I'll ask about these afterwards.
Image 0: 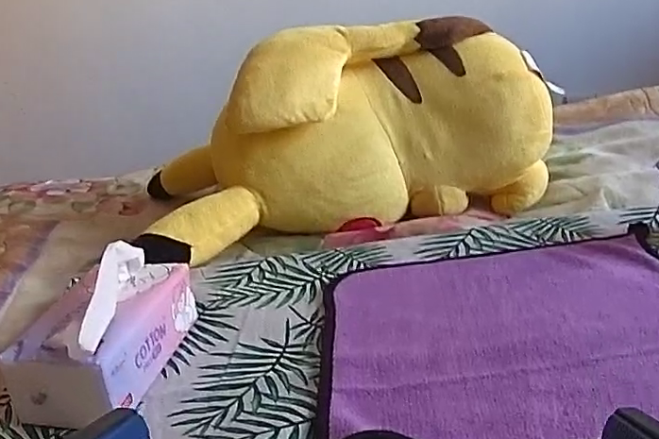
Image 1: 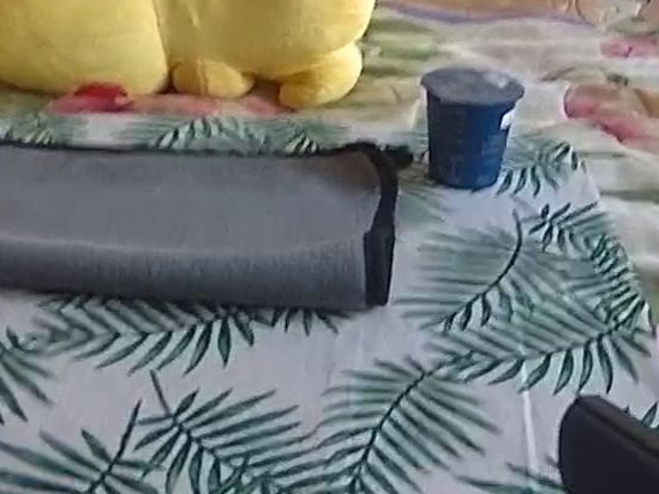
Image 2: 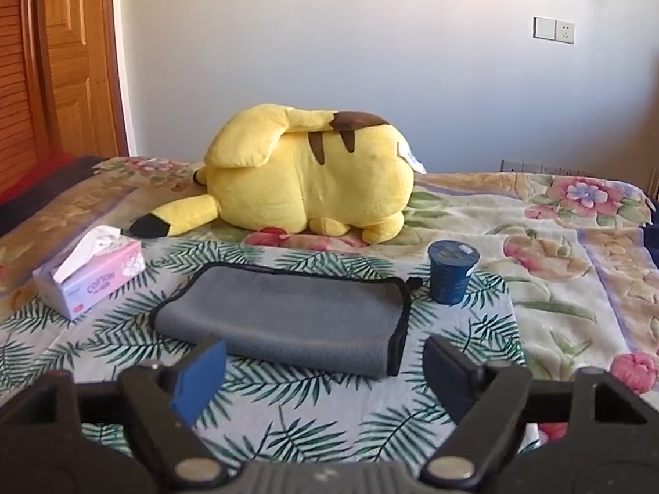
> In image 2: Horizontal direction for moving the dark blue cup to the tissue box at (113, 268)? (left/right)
left
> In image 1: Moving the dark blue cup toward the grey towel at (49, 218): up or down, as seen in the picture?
down
